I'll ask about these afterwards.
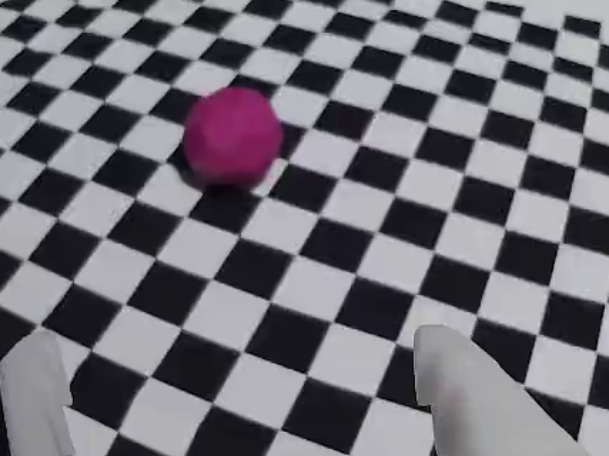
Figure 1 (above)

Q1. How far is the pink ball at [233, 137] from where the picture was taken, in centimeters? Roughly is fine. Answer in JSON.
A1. {"estimate_cm": 25}

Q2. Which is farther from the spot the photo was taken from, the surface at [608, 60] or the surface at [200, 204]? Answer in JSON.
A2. {"estimate": "surface at [608, 60]"}

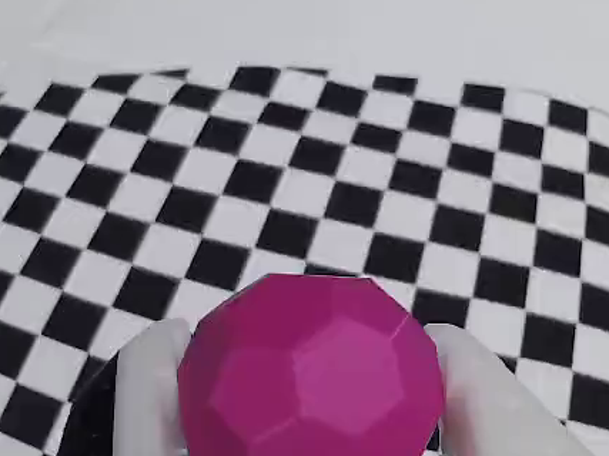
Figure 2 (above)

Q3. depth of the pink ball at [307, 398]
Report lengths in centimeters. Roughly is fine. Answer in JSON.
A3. {"estimate_cm": 9}

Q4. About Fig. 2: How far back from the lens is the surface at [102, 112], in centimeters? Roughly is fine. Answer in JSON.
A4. {"estimate_cm": 33}

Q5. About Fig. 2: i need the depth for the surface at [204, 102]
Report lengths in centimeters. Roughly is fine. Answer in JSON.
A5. {"estimate_cm": 33}

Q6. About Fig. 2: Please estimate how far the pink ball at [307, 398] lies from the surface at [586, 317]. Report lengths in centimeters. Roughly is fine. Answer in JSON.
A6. {"estimate_cm": 21}

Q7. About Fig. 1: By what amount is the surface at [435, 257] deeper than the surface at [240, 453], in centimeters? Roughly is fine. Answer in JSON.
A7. {"estimate_cm": 5}

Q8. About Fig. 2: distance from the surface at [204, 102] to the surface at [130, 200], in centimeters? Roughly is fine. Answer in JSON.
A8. {"estimate_cm": 6}

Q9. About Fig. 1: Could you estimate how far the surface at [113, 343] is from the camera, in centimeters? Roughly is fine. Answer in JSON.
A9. {"estimate_cm": 22}

